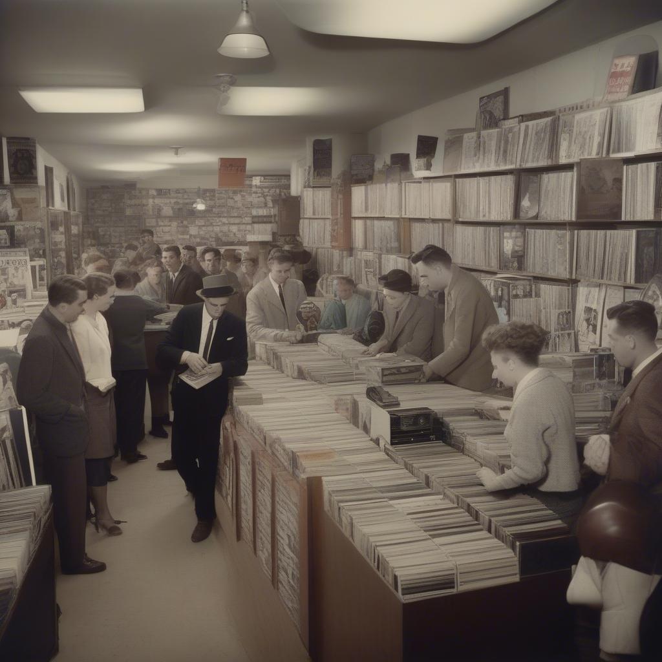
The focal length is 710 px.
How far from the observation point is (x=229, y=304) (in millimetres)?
7527

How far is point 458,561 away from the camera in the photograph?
174 cm

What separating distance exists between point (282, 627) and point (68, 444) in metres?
1.51

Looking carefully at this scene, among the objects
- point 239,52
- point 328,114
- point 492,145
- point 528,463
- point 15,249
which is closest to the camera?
point 528,463

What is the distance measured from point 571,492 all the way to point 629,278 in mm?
1967

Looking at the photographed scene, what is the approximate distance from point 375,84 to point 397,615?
484cm

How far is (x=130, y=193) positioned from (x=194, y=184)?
154 cm

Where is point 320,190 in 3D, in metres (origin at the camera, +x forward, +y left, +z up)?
(9.81, 0.15, 1.94)

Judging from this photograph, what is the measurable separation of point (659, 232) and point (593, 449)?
5.95ft

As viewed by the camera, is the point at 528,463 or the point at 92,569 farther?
the point at 92,569

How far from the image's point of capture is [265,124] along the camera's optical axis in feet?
26.9

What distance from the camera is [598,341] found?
12.9 ft

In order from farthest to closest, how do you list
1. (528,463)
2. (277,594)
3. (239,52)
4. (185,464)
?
(185,464) > (239,52) > (277,594) > (528,463)

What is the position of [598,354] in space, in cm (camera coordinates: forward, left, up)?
(310, -117, -10)

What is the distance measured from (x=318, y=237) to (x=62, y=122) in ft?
12.2

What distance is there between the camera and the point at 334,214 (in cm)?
902

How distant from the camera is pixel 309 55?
4648 millimetres

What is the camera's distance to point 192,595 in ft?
12.1

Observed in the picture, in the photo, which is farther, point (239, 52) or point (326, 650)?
point (239, 52)

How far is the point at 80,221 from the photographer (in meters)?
15.1

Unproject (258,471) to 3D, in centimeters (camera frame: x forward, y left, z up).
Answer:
(300, 30, -59)

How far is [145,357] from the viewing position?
521 cm
